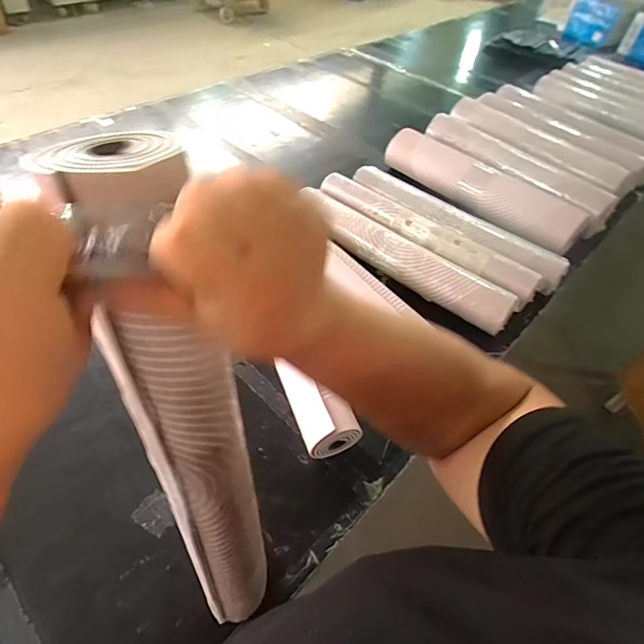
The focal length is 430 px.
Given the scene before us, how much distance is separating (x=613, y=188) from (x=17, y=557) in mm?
1443

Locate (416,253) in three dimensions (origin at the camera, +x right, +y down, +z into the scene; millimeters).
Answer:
(185, -134, 840)

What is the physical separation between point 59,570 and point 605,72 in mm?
2740

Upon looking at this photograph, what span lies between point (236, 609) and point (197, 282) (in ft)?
1.40

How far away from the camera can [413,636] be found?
221 mm

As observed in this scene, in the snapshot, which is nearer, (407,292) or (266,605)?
(266,605)

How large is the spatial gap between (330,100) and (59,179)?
1691 mm

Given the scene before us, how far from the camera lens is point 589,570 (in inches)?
8.01

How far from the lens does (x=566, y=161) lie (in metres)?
1.14

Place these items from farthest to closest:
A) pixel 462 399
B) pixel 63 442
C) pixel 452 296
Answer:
pixel 452 296 > pixel 63 442 > pixel 462 399

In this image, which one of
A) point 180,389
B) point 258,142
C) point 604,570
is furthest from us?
point 258,142

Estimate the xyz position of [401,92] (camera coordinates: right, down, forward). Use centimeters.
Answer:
(31.8, -92.1, 172.0)

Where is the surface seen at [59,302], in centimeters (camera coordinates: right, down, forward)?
(-10.7, -0.8, 17.5)

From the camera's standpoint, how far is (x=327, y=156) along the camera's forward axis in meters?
1.22

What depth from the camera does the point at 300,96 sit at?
173.7 centimetres

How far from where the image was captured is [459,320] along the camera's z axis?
2.670ft

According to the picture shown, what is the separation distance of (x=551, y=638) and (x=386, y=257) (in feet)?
2.33

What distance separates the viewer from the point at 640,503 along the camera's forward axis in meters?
0.22

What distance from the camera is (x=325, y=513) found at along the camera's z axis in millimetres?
574

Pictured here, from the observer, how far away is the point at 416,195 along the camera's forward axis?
3.222 ft

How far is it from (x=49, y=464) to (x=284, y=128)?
3.549 feet

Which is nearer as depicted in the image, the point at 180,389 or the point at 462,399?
the point at 180,389

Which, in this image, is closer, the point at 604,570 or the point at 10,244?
the point at 10,244
